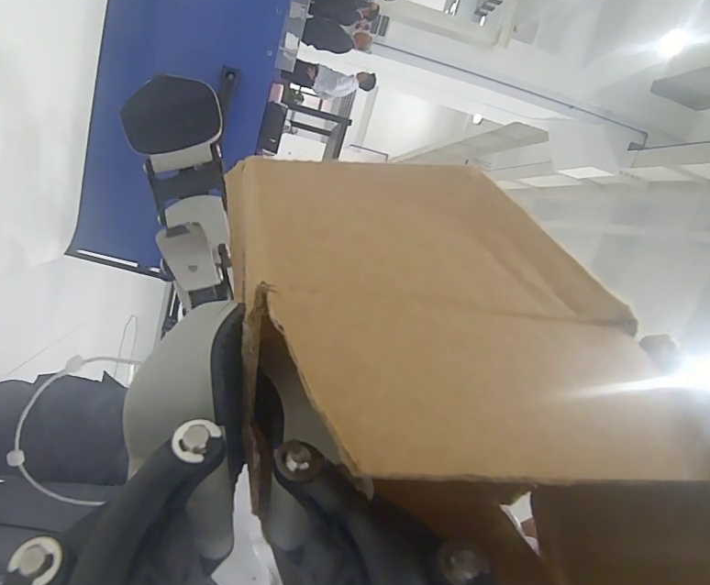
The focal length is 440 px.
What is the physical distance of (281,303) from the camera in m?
0.10

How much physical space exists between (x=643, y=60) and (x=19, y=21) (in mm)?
6543

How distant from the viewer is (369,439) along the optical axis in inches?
2.94

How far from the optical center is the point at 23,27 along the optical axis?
0.31 meters

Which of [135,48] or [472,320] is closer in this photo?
[472,320]

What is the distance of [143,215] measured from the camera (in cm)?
54.0

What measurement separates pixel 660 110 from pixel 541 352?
23.470ft

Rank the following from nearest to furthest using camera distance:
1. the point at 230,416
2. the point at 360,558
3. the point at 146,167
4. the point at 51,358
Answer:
the point at 360,558 < the point at 230,416 < the point at 146,167 < the point at 51,358

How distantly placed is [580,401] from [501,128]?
7.27 m

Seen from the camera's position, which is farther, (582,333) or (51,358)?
(51,358)

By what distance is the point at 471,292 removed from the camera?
110 millimetres

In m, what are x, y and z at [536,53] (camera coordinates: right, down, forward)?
(2.060, -2.752, 5.853)

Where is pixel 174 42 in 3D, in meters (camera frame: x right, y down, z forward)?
(-0.213, -0.302, 0.521)

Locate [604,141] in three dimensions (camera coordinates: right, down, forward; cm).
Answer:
(296.4, -179.2, 614.1)

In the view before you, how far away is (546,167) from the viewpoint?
643.7 cm

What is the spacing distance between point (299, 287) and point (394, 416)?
37 millimetres

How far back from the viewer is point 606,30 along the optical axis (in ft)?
18.93

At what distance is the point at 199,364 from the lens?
0.10 metres

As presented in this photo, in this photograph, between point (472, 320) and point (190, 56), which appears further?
point (190, 56)

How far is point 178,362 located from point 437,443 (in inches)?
2.55

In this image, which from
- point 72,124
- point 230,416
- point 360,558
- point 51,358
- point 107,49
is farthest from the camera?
point 51,358

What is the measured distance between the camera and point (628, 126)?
6.06m

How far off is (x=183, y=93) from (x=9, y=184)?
0.21 meters
